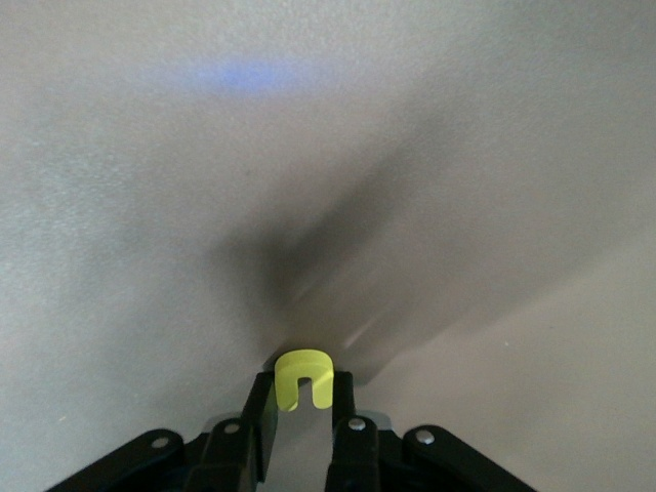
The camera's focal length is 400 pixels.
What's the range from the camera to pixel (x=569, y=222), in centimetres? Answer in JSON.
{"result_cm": 14.3}
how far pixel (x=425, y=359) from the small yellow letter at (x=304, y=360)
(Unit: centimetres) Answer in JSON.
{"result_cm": 5.1}
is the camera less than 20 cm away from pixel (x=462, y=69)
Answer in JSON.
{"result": true}
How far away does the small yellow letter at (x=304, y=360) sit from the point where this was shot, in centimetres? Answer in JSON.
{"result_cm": 15.1}
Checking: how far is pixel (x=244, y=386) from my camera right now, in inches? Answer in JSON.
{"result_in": 6.3}
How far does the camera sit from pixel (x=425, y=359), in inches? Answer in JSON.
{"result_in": 6.5}
